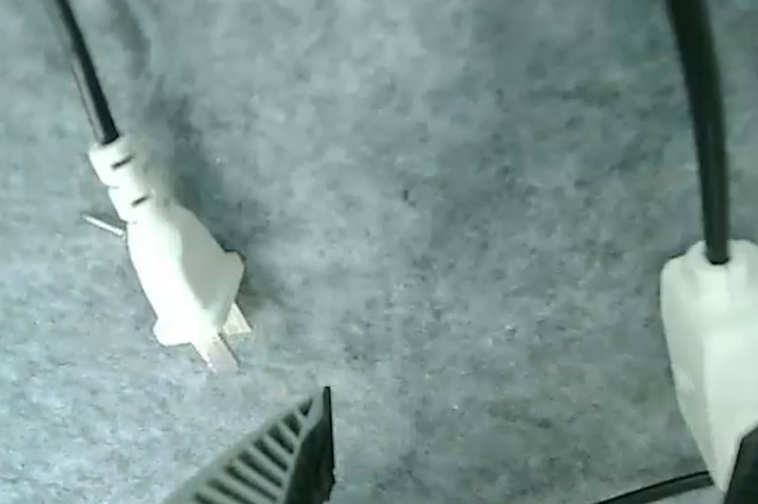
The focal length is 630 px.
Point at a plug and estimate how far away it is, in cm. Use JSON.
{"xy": [741, 332], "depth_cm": 11.0}
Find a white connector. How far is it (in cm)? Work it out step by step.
Pixel: (191, 279)
Edge pixels: (154, 176), (225, 370)
Size in the image = sqrt((225 - 154)^2 + (370 - 176)^2) = 207 px
Actual size ≈ 4.3 cm
Distance = focal length * actual size / size in the image = 630 * 4.3 / 207 = 13.1 cm
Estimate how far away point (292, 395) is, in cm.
16.8
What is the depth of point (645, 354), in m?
0.150
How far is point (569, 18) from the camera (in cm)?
10.1
